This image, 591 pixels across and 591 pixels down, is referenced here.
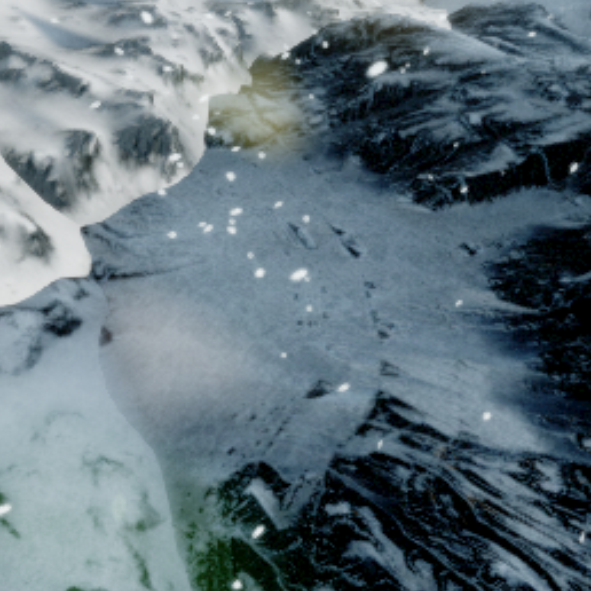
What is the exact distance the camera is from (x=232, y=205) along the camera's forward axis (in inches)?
286

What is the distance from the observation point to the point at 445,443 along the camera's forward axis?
5.02 m

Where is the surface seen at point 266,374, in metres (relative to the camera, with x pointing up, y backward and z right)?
(-0.55, -5.48, -0.23)

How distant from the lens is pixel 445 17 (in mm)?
19626

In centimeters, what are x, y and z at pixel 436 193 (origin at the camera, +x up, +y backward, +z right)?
(111, -790, 146)

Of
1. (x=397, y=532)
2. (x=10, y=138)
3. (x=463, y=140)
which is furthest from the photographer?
(x=463, y=140)

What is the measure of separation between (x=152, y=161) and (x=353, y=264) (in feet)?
7.36

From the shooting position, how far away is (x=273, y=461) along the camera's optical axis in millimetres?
4844

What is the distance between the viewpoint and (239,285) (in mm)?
6259

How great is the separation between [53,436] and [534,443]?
10.2 ft

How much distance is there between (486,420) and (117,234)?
3.40 m

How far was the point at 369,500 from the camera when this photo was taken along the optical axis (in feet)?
14.9

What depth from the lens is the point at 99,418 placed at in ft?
16.3

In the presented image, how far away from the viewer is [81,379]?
5.20 m

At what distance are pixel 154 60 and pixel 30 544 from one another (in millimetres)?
5729

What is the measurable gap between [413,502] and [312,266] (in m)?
2.67

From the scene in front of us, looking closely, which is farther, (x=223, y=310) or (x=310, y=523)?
(x=223, y=310)

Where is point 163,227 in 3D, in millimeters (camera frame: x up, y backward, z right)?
(645, -6682, -1241)

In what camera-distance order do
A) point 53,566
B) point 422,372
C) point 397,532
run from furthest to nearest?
point 422,372 → point 397,532 → point 53,566

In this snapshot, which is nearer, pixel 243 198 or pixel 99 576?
pixel 99 576

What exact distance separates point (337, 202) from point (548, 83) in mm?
3924

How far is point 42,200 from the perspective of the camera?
6.28m

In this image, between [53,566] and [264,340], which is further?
[264,340]
